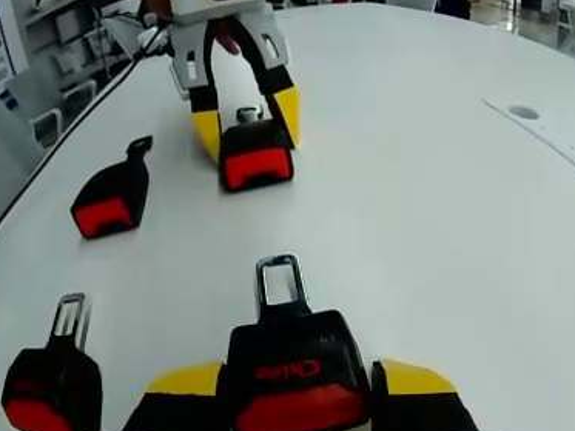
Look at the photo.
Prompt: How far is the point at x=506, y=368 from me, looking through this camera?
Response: 10.8 centimetres

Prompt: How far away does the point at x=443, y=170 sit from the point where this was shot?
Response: 22.4 centimetres

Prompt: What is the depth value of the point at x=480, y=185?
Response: 20.5 centimetres

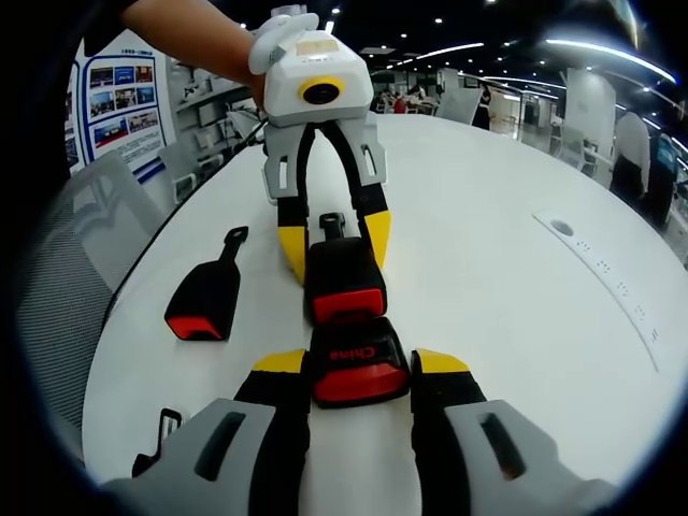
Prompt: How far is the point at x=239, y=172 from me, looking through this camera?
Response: 52.0 centimetres

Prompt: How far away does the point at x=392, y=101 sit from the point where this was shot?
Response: 446.8 centimetres

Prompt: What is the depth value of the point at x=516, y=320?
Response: 13.4 centimetres

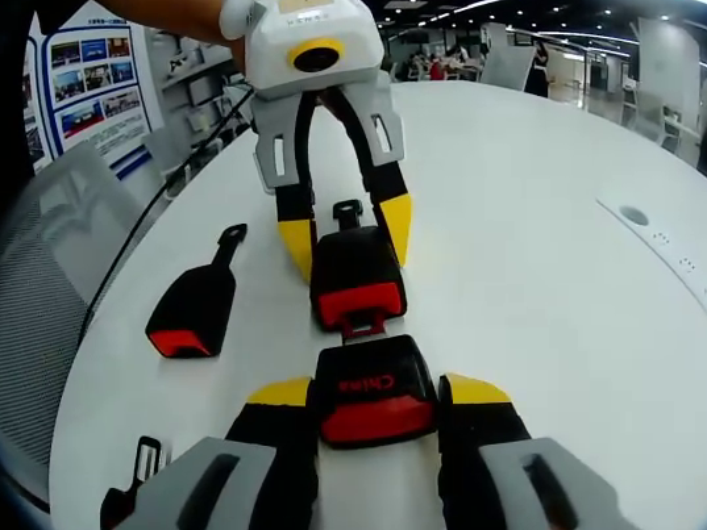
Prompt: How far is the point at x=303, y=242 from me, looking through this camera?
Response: 17.9 centimetres

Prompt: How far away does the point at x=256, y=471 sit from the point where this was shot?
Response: 5.0 centimetres

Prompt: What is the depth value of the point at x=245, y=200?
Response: 34.6 centimetres

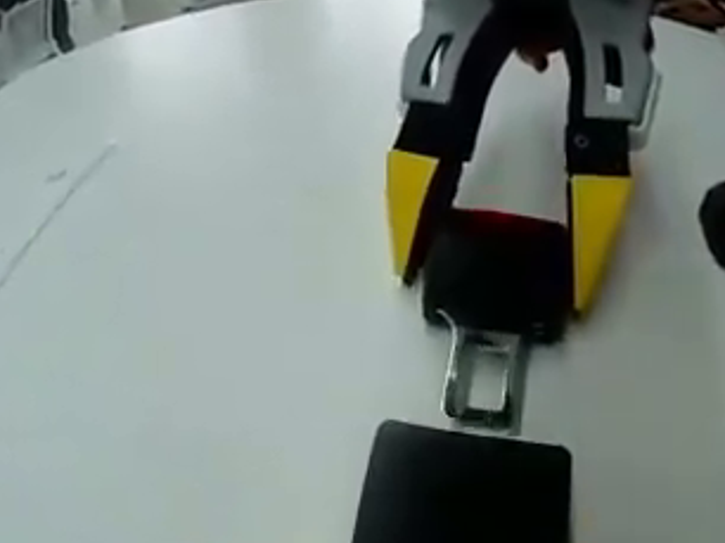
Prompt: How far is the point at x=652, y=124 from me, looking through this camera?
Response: 30.4 centimetres

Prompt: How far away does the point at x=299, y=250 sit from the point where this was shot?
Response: 22.7 centimetres

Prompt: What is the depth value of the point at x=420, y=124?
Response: 19.9 centimetres

